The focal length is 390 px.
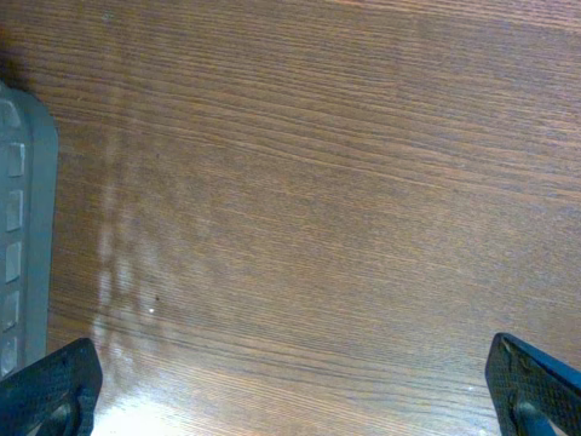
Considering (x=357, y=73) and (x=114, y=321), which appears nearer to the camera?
(x=357, y=73)

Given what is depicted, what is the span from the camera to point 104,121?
29.6 cm

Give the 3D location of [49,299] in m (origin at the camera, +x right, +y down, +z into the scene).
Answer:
(-0.203, 0.069, 0.331)

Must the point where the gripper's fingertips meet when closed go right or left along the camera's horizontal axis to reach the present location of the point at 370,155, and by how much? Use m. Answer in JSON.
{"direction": "right", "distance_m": 0.054}

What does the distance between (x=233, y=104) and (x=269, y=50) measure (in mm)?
44

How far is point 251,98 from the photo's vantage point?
0.900 ft

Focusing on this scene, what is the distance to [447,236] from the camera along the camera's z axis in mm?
267

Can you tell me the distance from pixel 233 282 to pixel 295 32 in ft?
0.603

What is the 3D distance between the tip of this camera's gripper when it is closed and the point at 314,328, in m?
0.207

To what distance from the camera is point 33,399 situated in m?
0.075

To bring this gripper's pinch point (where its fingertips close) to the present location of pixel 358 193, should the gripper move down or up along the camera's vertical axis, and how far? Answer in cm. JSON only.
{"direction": "up", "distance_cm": 5.1}

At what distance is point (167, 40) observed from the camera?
10.93 inches

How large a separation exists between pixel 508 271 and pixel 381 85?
15.2 centimetres

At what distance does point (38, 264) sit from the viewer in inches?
12.14

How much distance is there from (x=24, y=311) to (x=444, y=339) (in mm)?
314

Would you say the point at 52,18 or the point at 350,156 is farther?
the point at 52,18

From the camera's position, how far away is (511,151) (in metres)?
0.250

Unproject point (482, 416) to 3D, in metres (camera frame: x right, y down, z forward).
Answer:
(0.141, 0.145, 0.284)

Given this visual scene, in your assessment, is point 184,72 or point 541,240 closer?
point 541,240

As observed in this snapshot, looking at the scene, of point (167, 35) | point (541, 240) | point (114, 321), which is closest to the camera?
point (541, 240)

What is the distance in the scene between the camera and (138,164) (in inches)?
11.71

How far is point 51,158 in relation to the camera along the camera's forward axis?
0.302m

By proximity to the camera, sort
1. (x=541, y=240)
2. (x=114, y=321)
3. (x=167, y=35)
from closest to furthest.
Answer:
1. (x=541, y=240)
2. (x=167, y=35)
3. (x=114, y=321)

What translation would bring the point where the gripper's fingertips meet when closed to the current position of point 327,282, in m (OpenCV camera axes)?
(0.026, 0.013, 0.192)

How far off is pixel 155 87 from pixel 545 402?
0.288 metres

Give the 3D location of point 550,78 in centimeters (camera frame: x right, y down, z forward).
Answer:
(16.1, -8.7, 23.9)

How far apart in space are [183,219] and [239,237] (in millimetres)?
45
